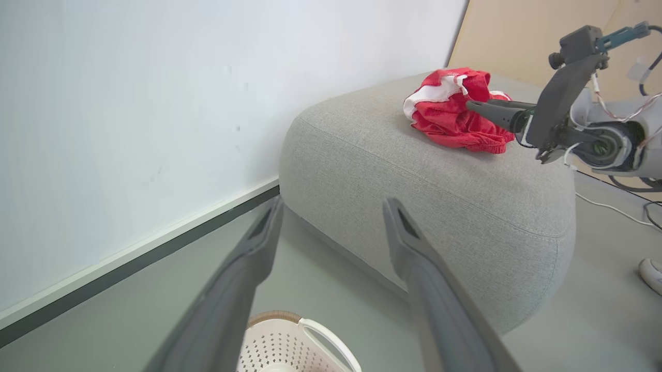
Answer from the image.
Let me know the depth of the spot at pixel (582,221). 0.876 meters.
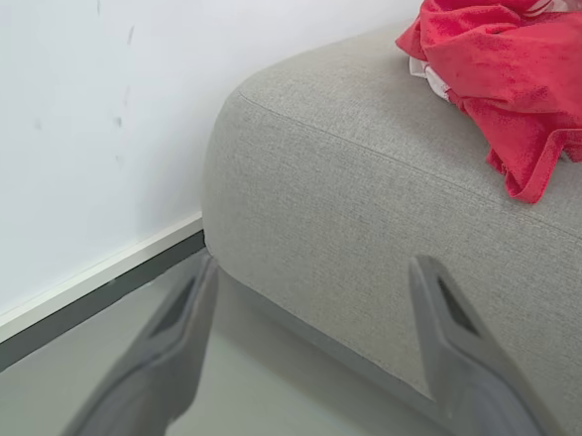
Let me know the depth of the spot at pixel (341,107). 0.462 meters.
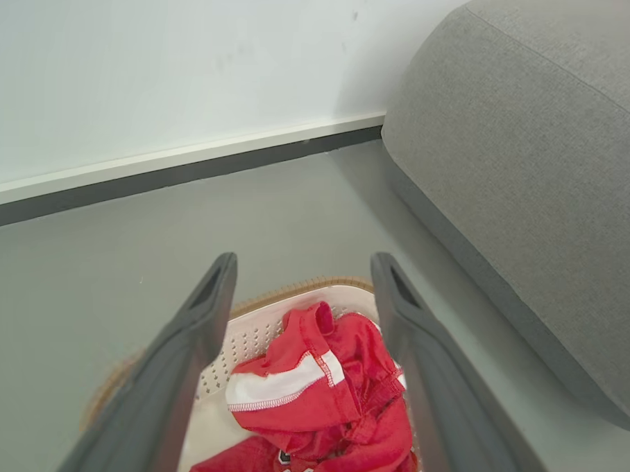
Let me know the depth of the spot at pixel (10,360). 0.354 meters.
